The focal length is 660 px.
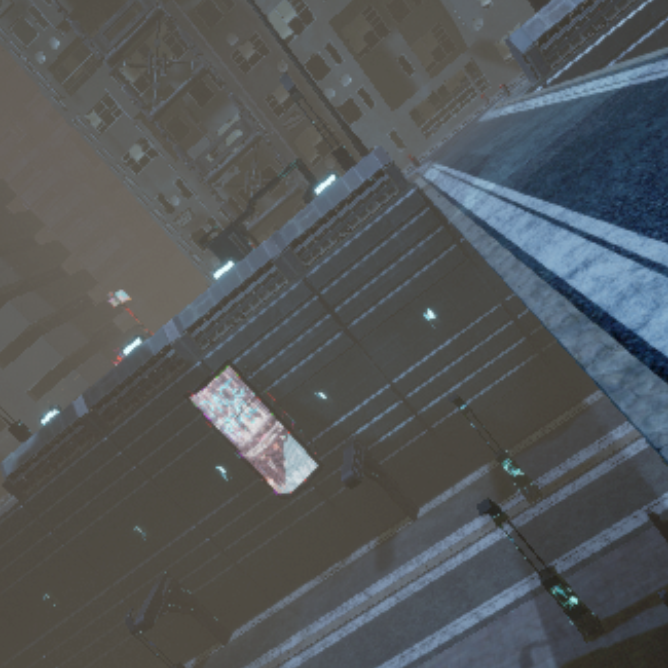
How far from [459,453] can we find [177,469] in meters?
13.3

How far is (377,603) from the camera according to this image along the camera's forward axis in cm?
2660

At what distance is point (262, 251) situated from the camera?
28.7m

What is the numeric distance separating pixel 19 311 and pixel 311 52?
2500 cm

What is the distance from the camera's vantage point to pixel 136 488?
3153cm

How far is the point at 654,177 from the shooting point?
22.0 feet

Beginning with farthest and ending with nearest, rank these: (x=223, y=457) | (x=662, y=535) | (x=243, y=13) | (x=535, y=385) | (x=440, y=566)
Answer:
(x=243, y=13), (x=223, y=457), (x=535, y=385), (x=440, y=566), (x=662, y=535)

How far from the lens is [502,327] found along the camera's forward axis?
28147mm

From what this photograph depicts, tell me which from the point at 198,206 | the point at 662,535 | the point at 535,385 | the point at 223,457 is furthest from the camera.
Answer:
the point at 198,206

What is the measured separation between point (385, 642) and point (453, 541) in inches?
196

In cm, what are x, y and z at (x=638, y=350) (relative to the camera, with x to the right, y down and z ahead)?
(196, 12, 415)

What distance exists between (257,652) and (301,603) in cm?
294

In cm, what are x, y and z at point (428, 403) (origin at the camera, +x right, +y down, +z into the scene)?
(434, 325, 2943)

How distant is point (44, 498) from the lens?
3189cm

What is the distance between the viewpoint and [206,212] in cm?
4202

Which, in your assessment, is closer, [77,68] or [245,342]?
[245,342]

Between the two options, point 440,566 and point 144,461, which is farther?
point 144,461

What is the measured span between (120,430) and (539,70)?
23.5m

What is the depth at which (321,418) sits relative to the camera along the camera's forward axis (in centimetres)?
3002

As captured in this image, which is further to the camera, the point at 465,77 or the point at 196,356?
the point at 465,77

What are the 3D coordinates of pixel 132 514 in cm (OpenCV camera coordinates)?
(-980, 896, 3206)

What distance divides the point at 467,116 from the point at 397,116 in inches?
161

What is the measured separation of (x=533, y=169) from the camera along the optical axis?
11609 millimetres
